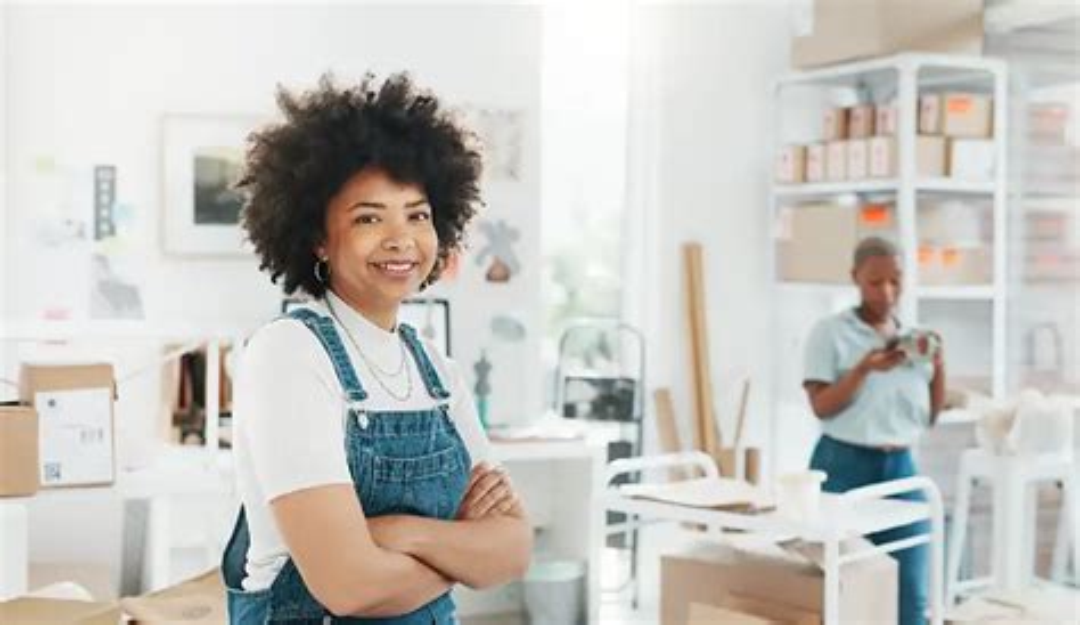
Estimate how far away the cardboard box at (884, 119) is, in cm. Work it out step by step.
Edges: (891, 98), (891, 135)
Physical size ≈ 12.3 cm
Size in the image = 135 − 98 = 37 px
Focal length ≈ 1500 px
Distance = focal length × physical size / size in the image = 1500 × 12.3 / 37 = 498.6 cm
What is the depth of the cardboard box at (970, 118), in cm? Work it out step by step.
Edges: (942, 115), (992, 115)
Physical size ≈ 16.6 cm
Size in the image = 992 − 942 = 50 px
Distance = focal length × physical size / size in the image = 1500 × 16.6 / 50 = 498.0 cm
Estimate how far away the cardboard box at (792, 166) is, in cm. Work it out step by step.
Edges: (791, 144), (791, 183)
Physical size ≈ 13.7 cm
Size in the image = 183 − 144 = 39 px
Distance = focal length × physical size / size in the image = 1500 × 13.7 / 39 = 526.9 cm
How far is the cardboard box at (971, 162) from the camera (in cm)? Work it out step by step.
Edges: (948, 159), (994, 159)
Physical size ≈ 15.2 cm
Size in the image = 994 − 948 = 46 px
Distance = focal length × physical size / size in the image = 1500 × 15.2 / 46 = 495.7 cm
